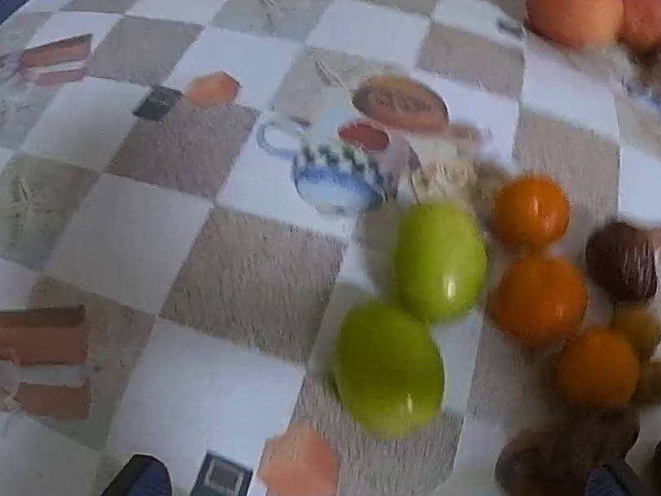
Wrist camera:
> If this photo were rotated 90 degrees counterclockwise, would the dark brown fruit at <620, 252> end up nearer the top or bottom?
Top
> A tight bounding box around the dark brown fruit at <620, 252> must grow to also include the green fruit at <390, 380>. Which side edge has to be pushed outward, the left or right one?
Left
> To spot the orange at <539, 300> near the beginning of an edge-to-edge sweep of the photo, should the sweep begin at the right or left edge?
Right
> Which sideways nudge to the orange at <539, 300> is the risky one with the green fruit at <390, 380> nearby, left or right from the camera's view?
Left
